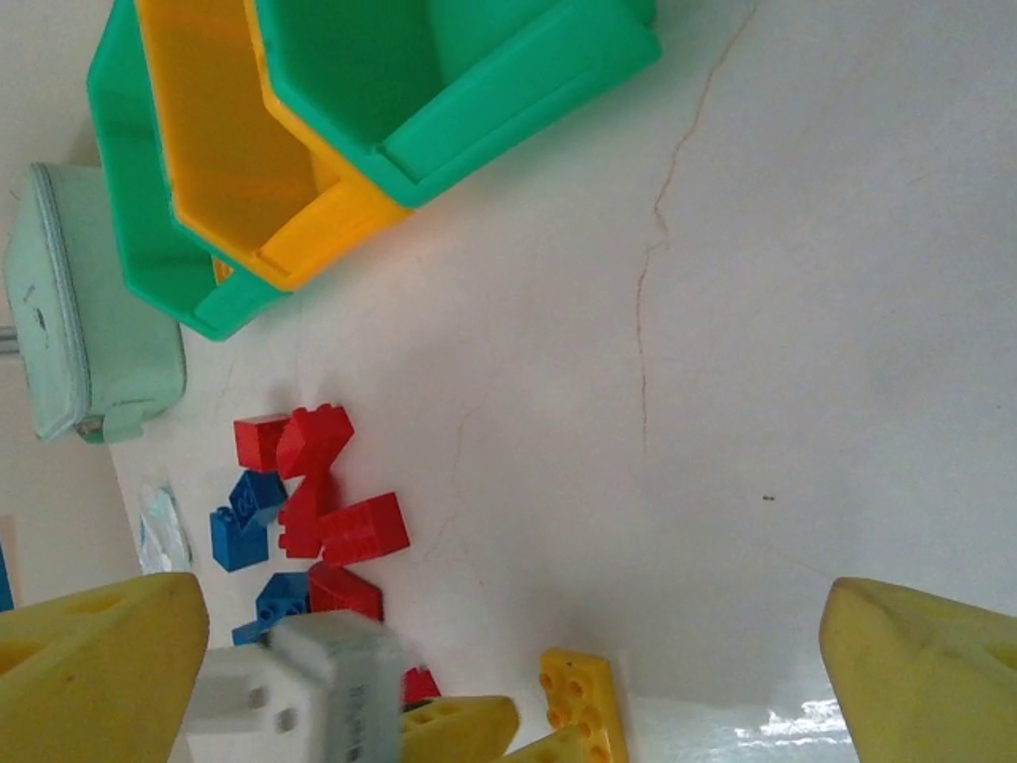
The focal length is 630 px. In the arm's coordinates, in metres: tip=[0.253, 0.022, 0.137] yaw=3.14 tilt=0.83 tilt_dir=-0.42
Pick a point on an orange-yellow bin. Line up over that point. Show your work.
Orange-yellow bin: at (277, 202)
Where the gripper would land: (817, 448)
Error right in the image ≈ -0.274 m
Error up in the image ≈ 0.090 m
Image right, in the arm's axes = (cos(yaw), sin(yaw)) = (cos(3.14), sin(3.14)) = (-1.000, 0.002)
Image up, in the arm's axes = (-sin(yaw), cos(yaw)) = (-0.002, -1.000)
Move = error right * image right + error up * image up = -0.274 * (-1.000, 0.002) + 0.090 * (-0.002, -1.000) = (0.274, -0.091) m
Goal = tip + move = (0.253, 0.022) + (0.274, -0.091) = (0.527, -0.069) m
Distance to move = sqrt(0.274^2 + (-0.091)^2) = 0.289 m
Lined up before the move (within 0.02 m)? 0.289 >= 0.02, so no
